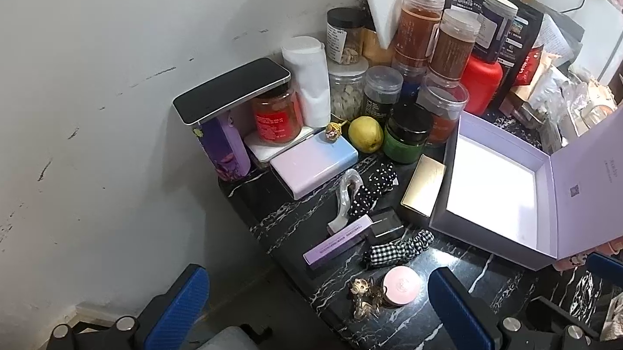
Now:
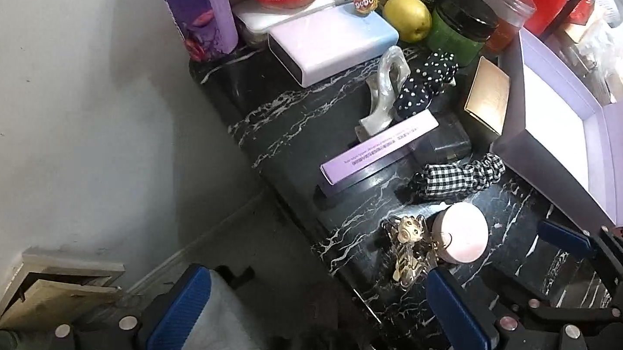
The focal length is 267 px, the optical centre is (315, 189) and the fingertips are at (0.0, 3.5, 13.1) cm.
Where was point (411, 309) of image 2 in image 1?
[369, 335]
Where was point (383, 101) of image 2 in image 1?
[342, 209]
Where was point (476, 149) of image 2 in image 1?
[417, 227]
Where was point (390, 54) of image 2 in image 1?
[347, 175]
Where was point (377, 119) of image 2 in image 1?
[338, 221]
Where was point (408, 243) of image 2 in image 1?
[358, 294]
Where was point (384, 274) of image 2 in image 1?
[349, 314]
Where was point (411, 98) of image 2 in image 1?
[362, 203]
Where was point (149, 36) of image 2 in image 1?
[187, 160]
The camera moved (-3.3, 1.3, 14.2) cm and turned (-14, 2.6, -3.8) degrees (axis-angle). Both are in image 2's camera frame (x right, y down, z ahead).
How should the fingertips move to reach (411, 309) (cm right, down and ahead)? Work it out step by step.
In image 1: (369, 335)
Lens distortion: large, but it mostly cancels out here
Without the rotation = (369, 335) rotated by (14, -2.6, 3.8) degrees = (345, 261)
Shift in x = 345 - 411 = -66 px
Pixels from centre = 345 - 315 = 30 px
Depth = (focal length × move right - pixels from centre × move ahead) / shift = (267 × (-3.3) - 30 × 14.2) / (-66) = (-881.1 - 426) / (-66) = -1307.1 / (-66) = 19.8 cm
Right of the camera ≈ 8.0 cm
Down from the camera ≈ 10.0 cm
Offset = (right, down, depth) - fingertips = (8.0, 10.0, 19.8) - (0.0, 3.5, 13.1) = (8.0, 6.5, 6.7) cm
Between the fingers? no
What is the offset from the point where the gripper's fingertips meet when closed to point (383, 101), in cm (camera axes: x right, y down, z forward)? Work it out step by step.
In image 1: (342, 209)
Lens distortion: too large to triangulate
Depth by eye ≈ 19.6 cm
Right of the camera ≈ 5.3 cm
Down from the camera ≈ -6.9 cm
Offset = (right, down, depth) - fingertips = (5.3, -6.9, 19.6) - (0.0, 3.5, 13.1) = (5.3, -10.4, 6.5) cm
Between the fingers? no
